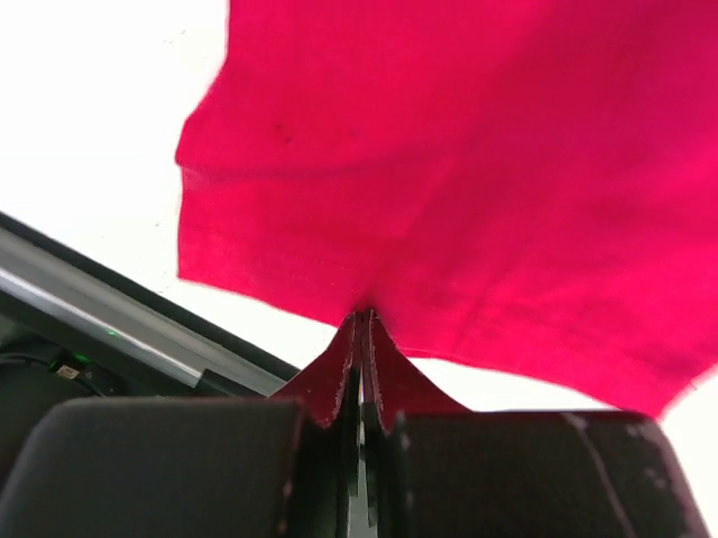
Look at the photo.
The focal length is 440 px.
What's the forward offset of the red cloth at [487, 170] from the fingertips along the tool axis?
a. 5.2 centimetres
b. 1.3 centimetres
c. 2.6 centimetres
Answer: c
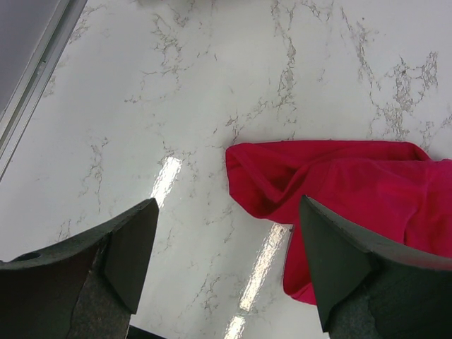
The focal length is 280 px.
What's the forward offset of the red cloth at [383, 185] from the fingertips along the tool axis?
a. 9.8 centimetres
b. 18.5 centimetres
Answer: a
